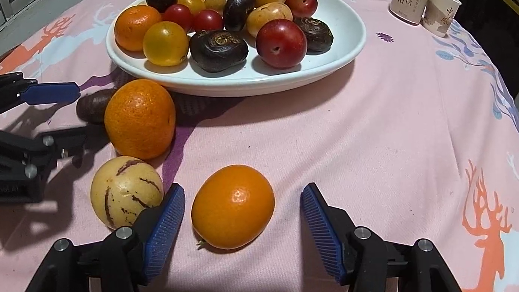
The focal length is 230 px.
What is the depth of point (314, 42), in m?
0.184
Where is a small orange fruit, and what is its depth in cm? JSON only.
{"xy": [233, 207], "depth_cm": 9.2}
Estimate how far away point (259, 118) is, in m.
0.156
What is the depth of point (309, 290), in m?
0.088
